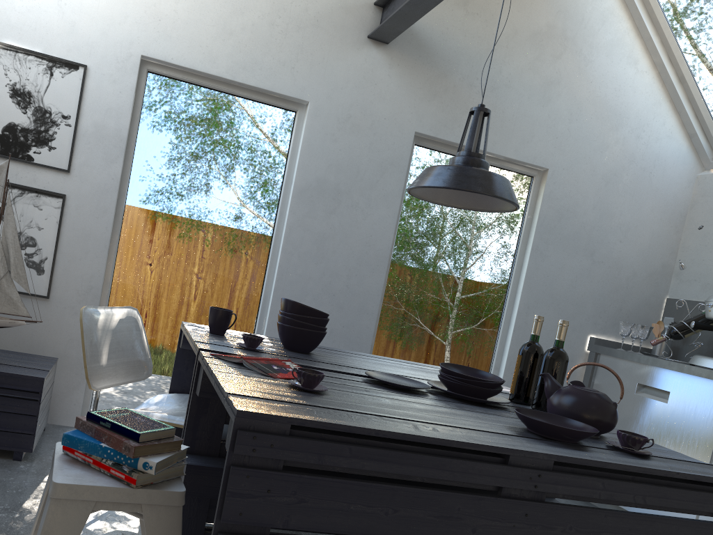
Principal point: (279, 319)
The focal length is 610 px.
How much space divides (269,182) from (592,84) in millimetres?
2274

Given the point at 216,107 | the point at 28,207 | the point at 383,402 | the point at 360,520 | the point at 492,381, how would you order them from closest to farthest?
1. the point at 360,520
2. the point at 383,402
3. the point at 492,381
4. the point at 28,207
5. the point at 216,107

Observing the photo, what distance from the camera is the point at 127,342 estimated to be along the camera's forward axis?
269 centimetres

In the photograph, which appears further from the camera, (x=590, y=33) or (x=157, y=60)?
(x=590, y=33)

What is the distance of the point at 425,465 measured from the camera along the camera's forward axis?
142 centimetres

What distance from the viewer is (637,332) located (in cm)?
401

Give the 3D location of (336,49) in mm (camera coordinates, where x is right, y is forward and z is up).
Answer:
(344, 3597, 1592)

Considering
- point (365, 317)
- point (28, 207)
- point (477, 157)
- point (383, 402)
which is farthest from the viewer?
point (365, 317)

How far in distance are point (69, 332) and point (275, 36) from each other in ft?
6.80

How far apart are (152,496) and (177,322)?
217 centimetres

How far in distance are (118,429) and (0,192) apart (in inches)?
69.7

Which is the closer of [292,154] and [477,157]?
[477,157]

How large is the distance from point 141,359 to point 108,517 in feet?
2.27

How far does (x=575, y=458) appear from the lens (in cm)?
153

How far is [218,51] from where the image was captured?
3442 mm

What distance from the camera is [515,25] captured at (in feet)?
12.6

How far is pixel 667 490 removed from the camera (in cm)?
160

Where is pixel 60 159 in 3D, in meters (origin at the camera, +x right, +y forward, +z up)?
(-1.19, 3.31, 0.87)

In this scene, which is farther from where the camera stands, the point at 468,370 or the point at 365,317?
the point at 365,317

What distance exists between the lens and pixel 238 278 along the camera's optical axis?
3.71 meters

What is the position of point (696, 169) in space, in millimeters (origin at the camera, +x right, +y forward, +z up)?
(2933, 4283, 1054)

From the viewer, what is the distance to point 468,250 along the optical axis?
159 inches

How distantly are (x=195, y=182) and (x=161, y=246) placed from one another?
1.42ft
